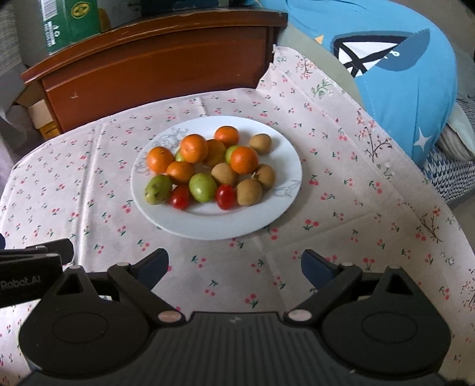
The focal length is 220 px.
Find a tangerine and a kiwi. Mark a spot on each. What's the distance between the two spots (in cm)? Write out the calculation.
Tangerine: at (245, 160), depth ≈ 22.4 cm
Kiwi: at (248, 189), depth ≈ 22.1 cm
Offset across the image ≈ 3.0 cm
Depth offset = 22.4 − 22.1 = 0.3 cm
Straight-line distance = √(offset across the image² + depth offset²) = √(3.0² + 0.3²) = 3.0 cm
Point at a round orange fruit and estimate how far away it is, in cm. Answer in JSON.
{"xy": [160, 157], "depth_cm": 24.7}
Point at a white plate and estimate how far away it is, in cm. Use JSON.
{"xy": [203, 221], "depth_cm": 21.8}
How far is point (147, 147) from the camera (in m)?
0.284
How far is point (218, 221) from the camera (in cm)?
21.8
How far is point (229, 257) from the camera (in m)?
0.205
